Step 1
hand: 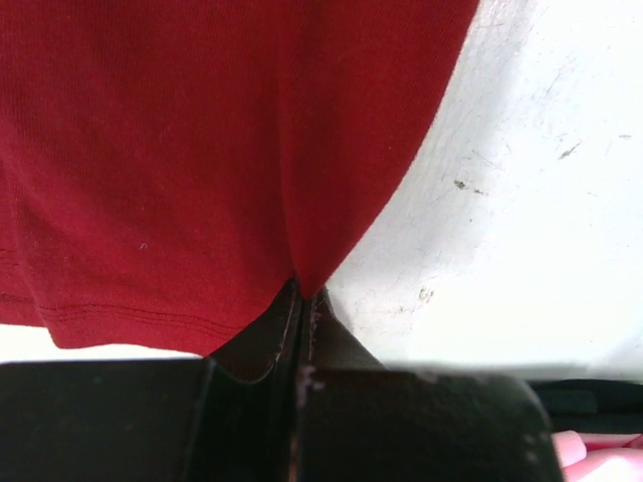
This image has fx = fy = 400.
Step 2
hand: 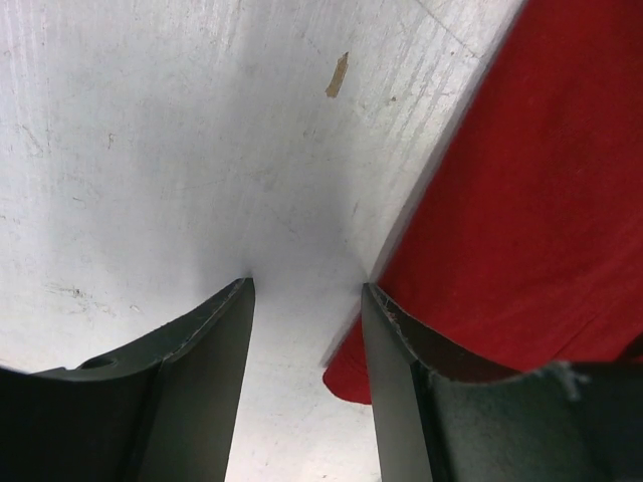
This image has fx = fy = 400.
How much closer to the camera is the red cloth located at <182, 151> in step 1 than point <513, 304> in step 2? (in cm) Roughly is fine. 4cm
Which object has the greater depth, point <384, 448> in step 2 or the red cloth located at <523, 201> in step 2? the red cloth located at <523, 201> in step 2
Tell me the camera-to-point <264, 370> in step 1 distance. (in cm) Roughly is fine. 7cm
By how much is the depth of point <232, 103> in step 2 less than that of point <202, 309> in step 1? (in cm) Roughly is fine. 4cm
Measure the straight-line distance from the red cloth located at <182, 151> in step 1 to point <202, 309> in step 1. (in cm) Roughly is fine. 7cm
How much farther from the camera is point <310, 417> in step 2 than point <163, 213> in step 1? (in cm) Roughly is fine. 7cm
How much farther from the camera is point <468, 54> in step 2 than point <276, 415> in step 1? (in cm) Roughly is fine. 5cm
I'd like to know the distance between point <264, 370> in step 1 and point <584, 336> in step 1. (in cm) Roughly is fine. 17cm
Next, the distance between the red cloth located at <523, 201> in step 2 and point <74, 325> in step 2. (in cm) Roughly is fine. 18cm
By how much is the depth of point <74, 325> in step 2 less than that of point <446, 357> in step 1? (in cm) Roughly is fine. 3cm
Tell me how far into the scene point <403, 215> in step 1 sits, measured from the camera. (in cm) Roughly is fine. 13cm
